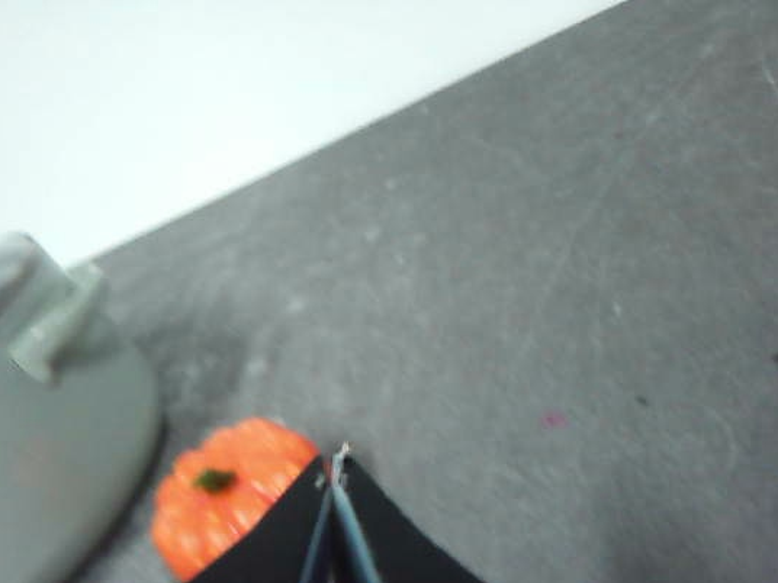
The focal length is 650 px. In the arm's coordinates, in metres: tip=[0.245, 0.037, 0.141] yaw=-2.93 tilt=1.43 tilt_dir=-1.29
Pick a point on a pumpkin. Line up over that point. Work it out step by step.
Pumpkin: pixel (225, 493)
Where the gripper would land: below the image
Offset right in the image ≈ -0.085 m
Offset up in the image ≈ 0.105 m
Image right, in the arm's axes = (cos(yaw), sin(yaw)) = (cos(-2.93), sin(-2.93)) = (-0.978, -0.210)
Image up, in the arm's axes = (-sin(yaw), cos(yaw)) = (0.210, -0.978)
Move = offset right × image right + offset up × image up = -0.085 × (-0.978, -0.210) + 0.105 × (0.210, -0.978) = (0.105, -0.085) m
New position = tip + move = (0.245, 0.037) + (0.105, -0.085) = (0.350, -0.048) m
Length of the move = √(0.105² + (-0.085)²) = 0.135 m
Lined up to begin with (within 0.02 m)? 0.135 ≥ 0.02, so no
